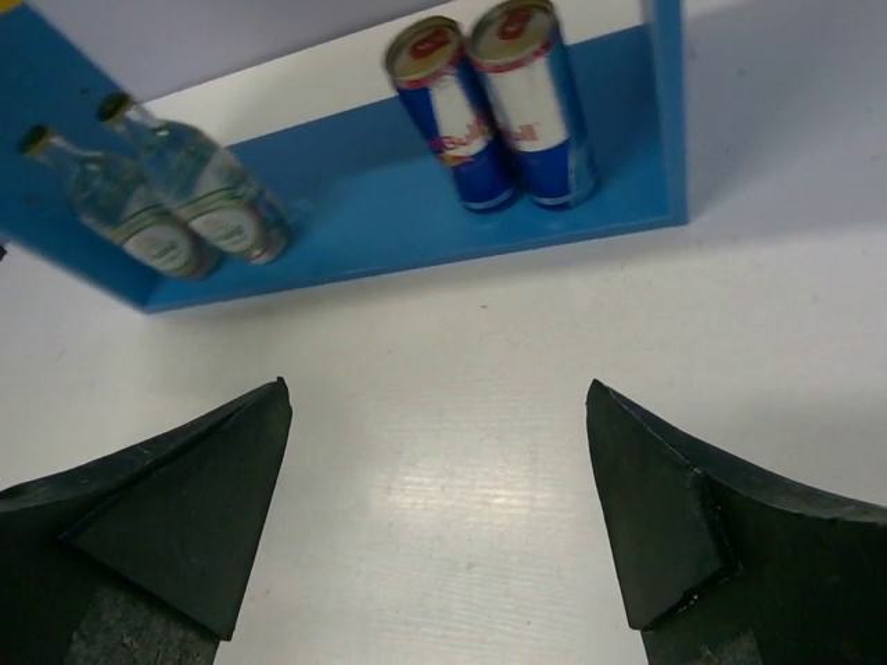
Operator: What is the depth gap between the gripper fingertips and the can located at (433, 75), along the approach direction only, in mm? No need to be exact.
Robot: 224
Operator: Is the pointing axis of your fingers within 40 millimeters of the can located at (433, 75)?
Robot: Yes.
